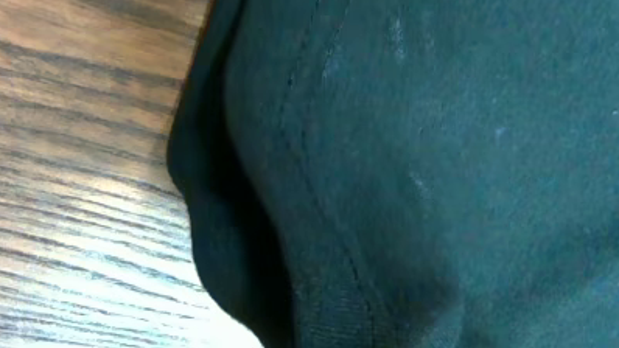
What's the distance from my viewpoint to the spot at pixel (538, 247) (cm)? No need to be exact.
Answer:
12 centimeters
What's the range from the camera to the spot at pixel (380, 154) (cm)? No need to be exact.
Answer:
11 centimeters
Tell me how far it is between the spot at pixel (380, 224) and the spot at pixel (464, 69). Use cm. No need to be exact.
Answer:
4 centimeters
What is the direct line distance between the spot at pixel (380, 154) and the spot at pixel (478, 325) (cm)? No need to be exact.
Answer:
5 centimeters
